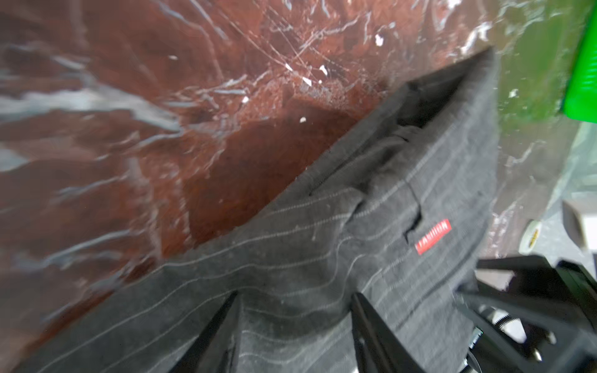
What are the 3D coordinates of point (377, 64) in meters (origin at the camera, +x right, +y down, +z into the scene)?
(0.048, -0.068, 0.125)

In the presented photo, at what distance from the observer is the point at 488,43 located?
0.180 meters

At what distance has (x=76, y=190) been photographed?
7.2 cm

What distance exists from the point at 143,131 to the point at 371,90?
119mm

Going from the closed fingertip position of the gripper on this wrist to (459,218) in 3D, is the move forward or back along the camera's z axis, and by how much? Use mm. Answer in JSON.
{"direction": "forward", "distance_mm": 44}

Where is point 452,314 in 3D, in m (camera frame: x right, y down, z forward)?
(0.143, 0.111, 0.193)

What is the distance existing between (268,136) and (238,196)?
0.102 ft

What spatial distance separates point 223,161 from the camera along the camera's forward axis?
0.309 feet

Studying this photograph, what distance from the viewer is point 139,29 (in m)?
0.070

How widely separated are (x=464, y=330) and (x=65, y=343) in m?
0.298

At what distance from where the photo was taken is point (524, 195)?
0.358 meters

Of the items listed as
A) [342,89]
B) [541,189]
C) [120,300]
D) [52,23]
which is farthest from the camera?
[541,189]

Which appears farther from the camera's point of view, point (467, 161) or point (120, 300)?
point (467, 161)

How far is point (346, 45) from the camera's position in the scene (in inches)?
4.35

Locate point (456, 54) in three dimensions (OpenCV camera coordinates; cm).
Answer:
(12.2, -9.5, 16.1)

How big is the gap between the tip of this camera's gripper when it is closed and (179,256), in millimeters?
56

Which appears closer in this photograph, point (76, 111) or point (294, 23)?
point (76, 111)

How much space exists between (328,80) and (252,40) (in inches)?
1.67

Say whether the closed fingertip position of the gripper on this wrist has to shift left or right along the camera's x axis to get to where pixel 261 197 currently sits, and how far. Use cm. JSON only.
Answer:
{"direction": "left", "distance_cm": 1.8}

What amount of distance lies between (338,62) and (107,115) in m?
0.103

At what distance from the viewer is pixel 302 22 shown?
9.6cm

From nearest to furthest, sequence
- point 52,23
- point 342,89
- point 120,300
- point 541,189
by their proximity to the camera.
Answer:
point 52,23
point 120,300
point 342,89
point 541,189

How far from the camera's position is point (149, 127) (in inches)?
3.07

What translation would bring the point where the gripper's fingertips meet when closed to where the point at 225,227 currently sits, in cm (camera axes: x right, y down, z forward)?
(-3.4, -3.2, 0.8)

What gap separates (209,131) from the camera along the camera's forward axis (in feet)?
0.289

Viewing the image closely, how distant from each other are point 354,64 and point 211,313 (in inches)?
5.33
